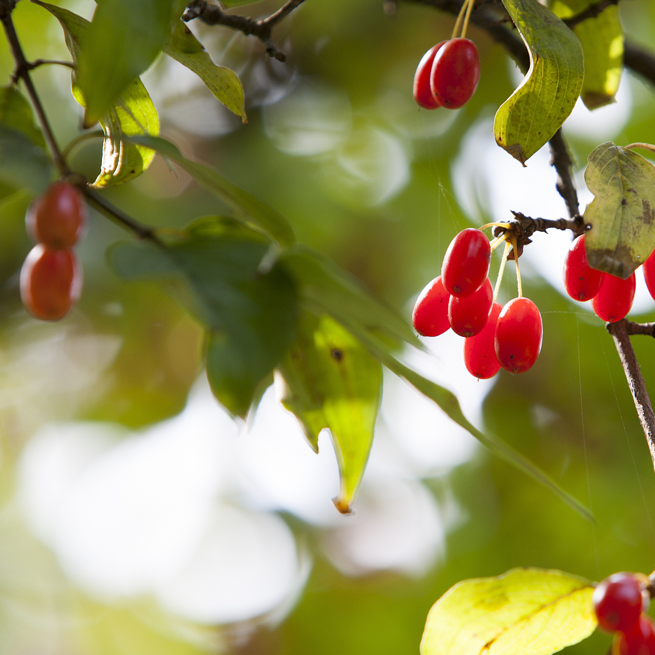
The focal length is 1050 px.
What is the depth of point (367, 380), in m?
0.253
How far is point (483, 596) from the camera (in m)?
0.276
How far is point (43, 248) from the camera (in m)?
0.220
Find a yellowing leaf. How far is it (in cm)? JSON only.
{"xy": [502, 625], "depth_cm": 27.3}
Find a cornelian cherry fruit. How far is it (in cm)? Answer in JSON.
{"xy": [50, 282], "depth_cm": 22.2}
